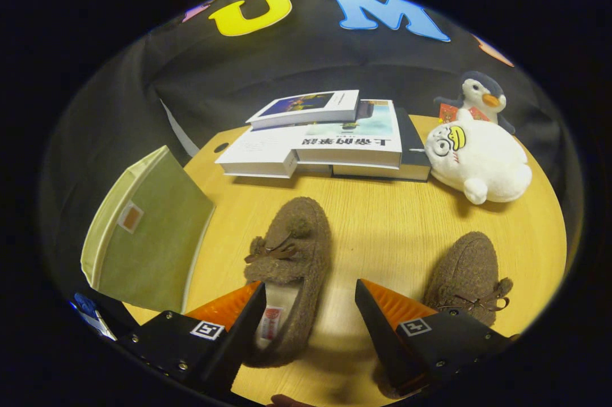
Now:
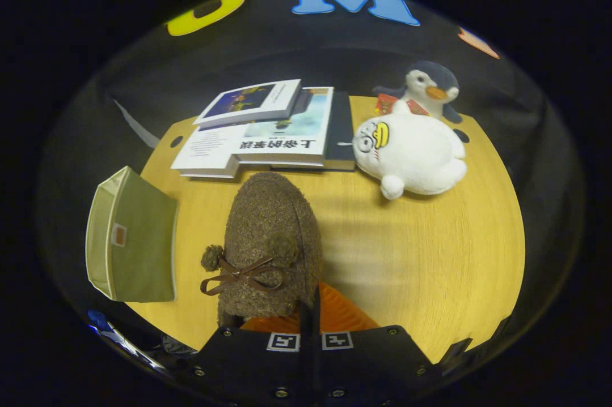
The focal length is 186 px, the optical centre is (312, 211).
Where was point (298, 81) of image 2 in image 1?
[356, 92]
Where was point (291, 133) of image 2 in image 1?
[361, 133]
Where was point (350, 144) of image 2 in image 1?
[422, 149]
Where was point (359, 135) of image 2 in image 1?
[433, 139]
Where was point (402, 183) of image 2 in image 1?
[486, 185]
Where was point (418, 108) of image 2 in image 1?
[480, 115]
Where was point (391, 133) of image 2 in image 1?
[467, 135]
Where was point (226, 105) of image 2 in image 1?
[284, 107]
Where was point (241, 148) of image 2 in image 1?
[303, 144]
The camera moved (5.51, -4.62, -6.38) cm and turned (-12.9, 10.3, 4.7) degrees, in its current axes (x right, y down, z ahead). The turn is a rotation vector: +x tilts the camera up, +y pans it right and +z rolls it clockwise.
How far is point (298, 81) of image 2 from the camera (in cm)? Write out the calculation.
Match in image 1: (356, 92)
Lens distortion: too large to triangulate
Depth by eye ≈ 33.2 cm
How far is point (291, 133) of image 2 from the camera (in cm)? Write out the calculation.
Match in image 1: (361, 133)
Lens distortion: too large to triangulate
Depth by eye ≈ 29.4 cm
